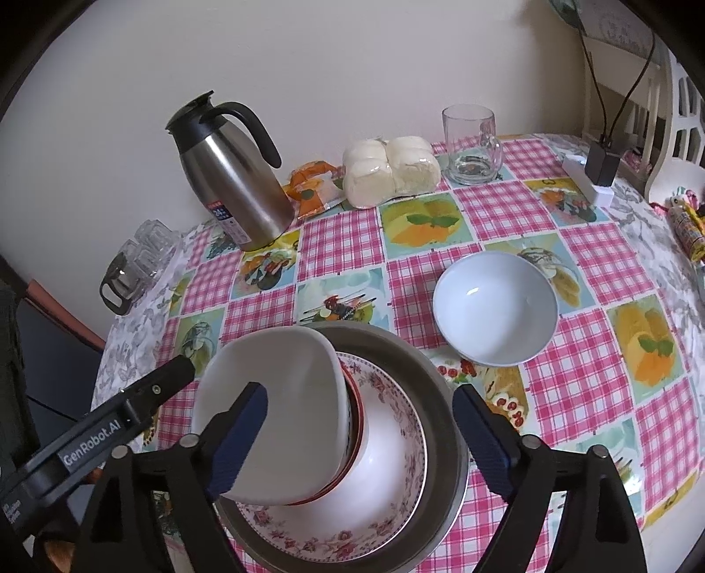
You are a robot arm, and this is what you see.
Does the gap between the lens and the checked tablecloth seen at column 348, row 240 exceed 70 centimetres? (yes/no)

No

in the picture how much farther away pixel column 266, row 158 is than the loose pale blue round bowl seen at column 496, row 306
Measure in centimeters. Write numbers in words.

Seven centimetres

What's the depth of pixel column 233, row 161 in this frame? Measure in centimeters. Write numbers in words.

Thirty-two centimetres

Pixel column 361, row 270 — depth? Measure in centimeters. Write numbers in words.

Thirty-four centimetres

